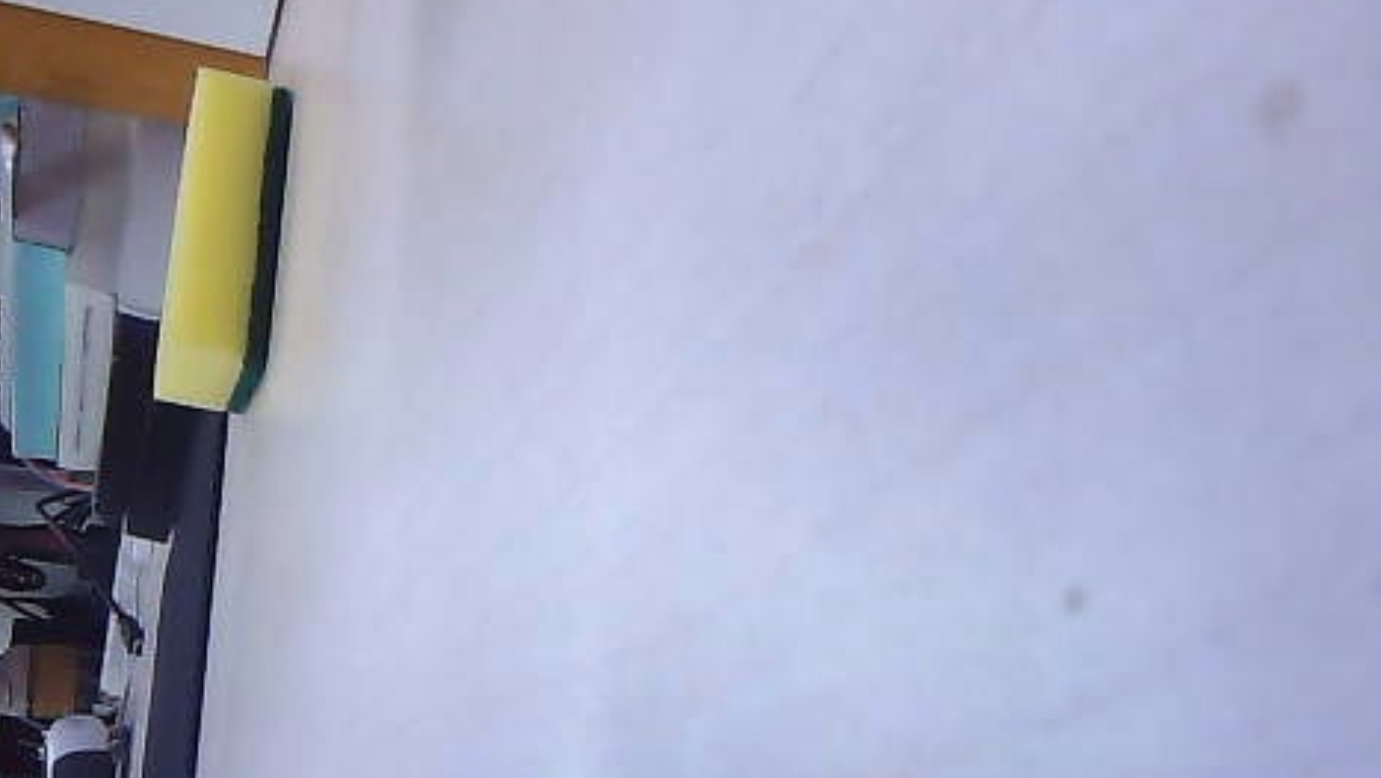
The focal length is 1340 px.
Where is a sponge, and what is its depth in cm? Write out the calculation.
Pixel: (226, 252)
Endpoints: (205, 406), (248, 77)
Size in pixels = sqrt((248 - 205)^2 + (406 - 77)^2) = 332 px
True size: about 11.5 cm
Depth = focal length * true size / size in pixels = 1340 * 11.5 / 332 = 46.4 cm
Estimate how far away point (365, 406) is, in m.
0.264
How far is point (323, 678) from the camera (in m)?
0.270
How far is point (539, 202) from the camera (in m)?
0.164
